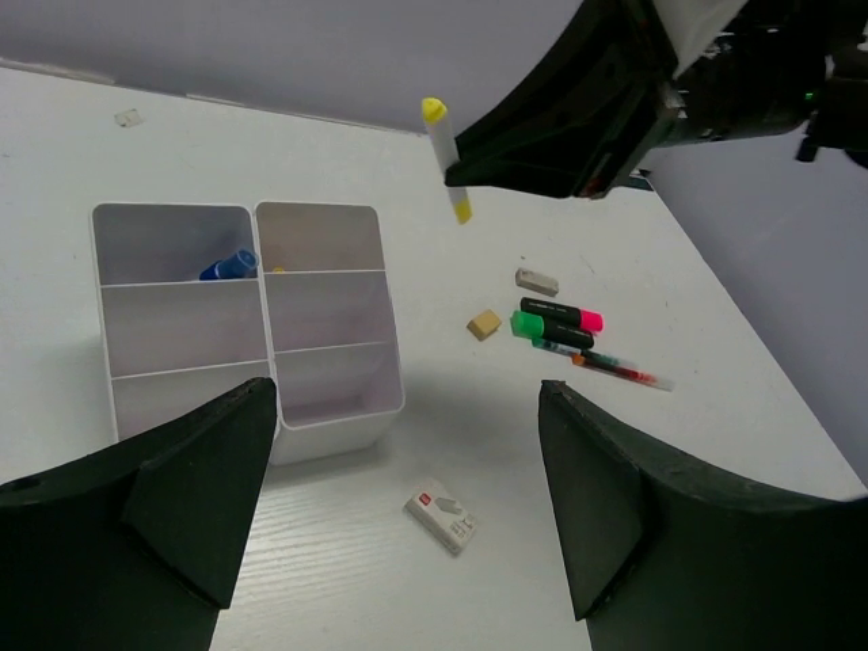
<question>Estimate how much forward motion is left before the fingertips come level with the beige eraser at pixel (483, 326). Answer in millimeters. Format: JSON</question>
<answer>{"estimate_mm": 279}</answer>
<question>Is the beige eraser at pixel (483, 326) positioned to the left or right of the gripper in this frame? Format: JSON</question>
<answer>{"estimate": "right"}</answer>
